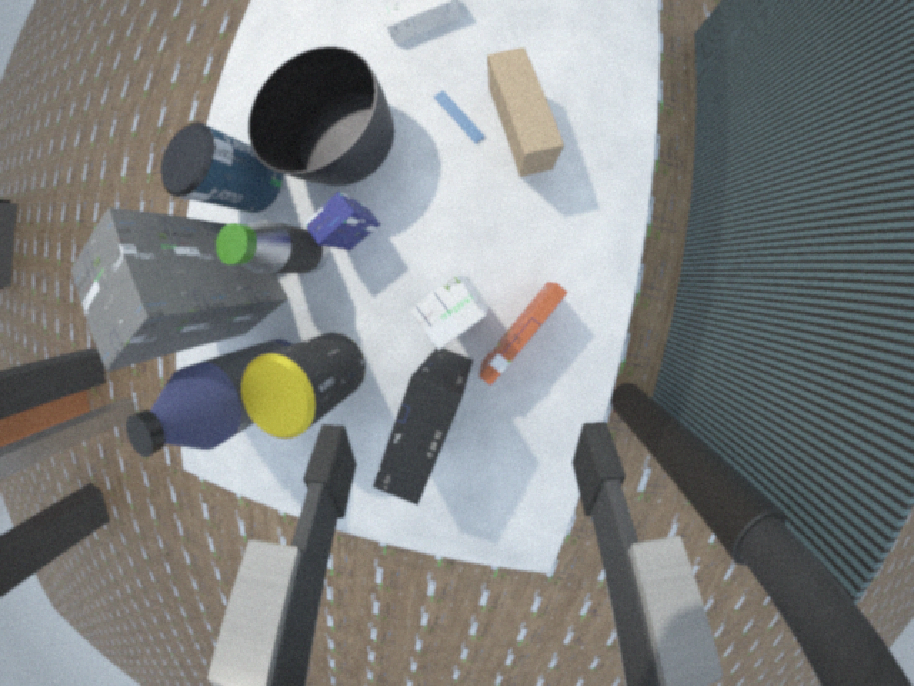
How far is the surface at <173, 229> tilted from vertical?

0°

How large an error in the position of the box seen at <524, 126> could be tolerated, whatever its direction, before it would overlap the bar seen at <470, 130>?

19 mm

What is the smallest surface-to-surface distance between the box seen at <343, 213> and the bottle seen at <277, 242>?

13 mm

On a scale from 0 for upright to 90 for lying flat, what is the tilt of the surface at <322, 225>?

90°

